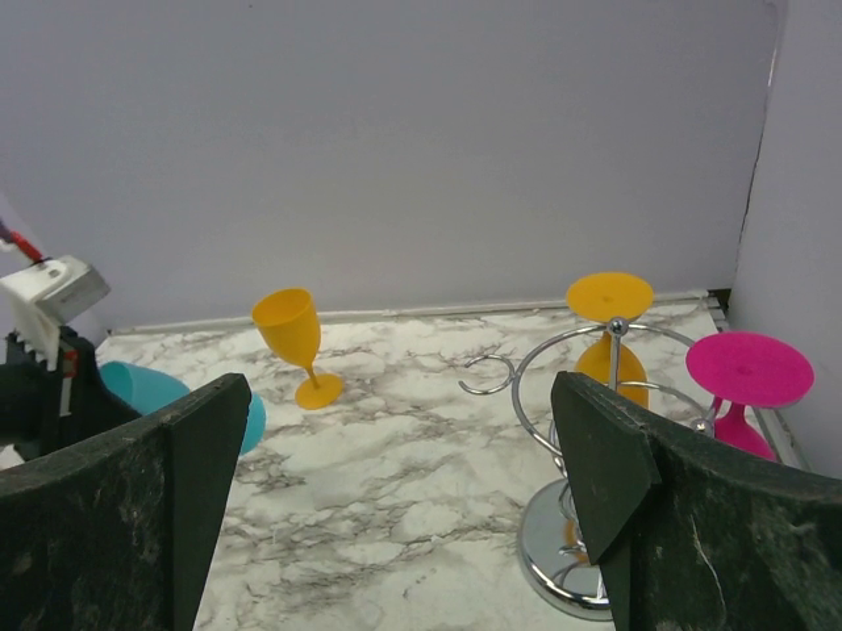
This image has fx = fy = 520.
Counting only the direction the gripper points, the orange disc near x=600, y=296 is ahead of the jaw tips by 0.23 m.
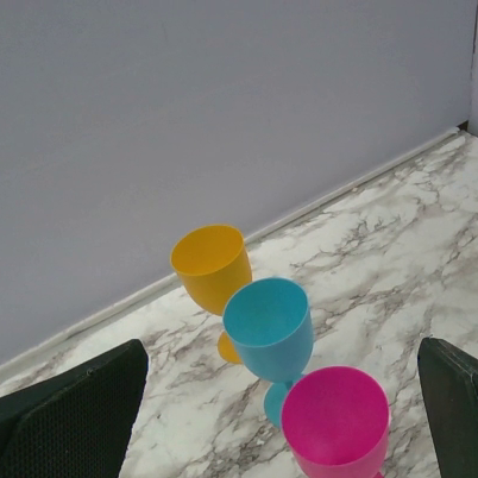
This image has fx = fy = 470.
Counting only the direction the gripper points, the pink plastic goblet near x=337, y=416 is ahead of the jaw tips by 0.09 m.
